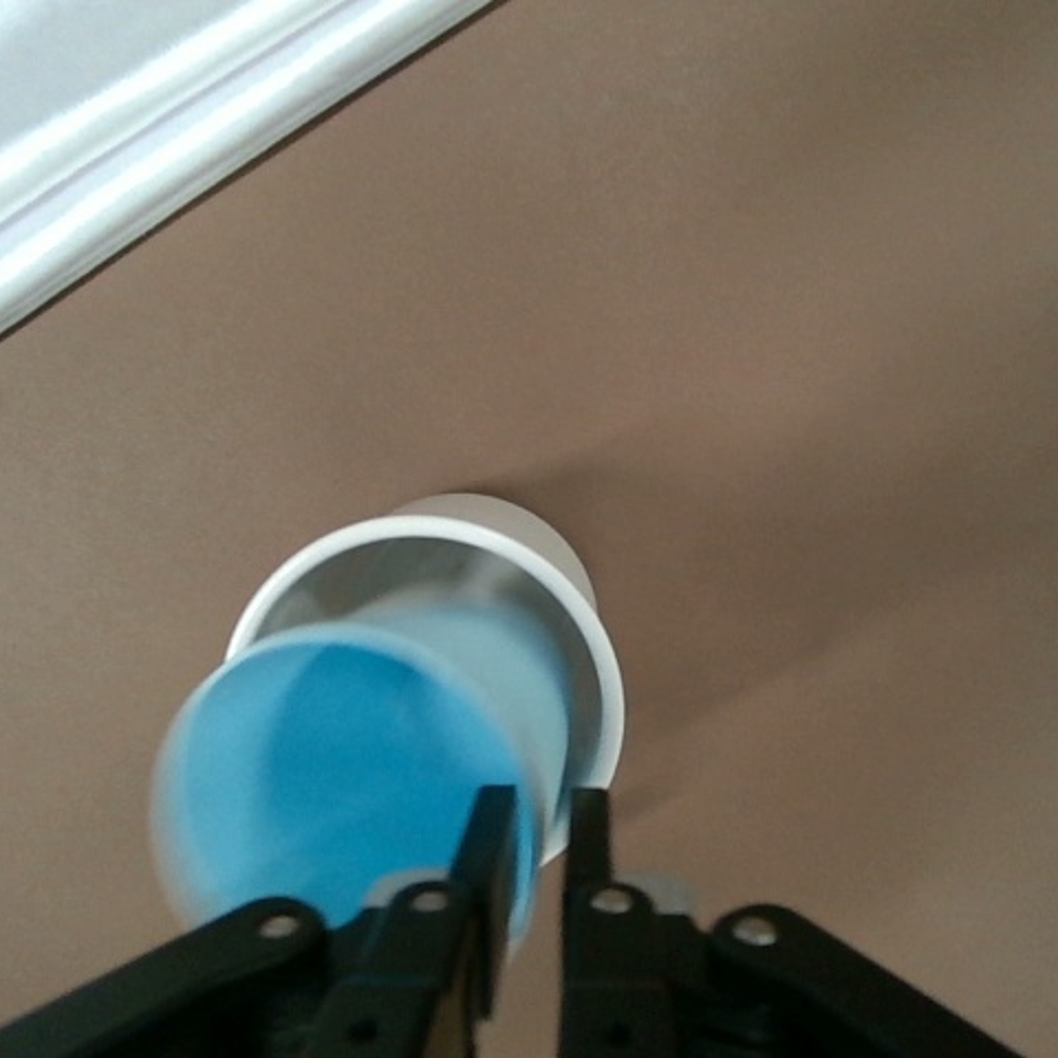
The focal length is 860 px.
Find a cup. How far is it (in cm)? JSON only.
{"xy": [419, 640], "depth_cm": 17.9}
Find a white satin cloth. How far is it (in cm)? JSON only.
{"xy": [51, 126], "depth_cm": 24.4}
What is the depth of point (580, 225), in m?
0.26
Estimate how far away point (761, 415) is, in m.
0.27
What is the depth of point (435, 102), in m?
0.26
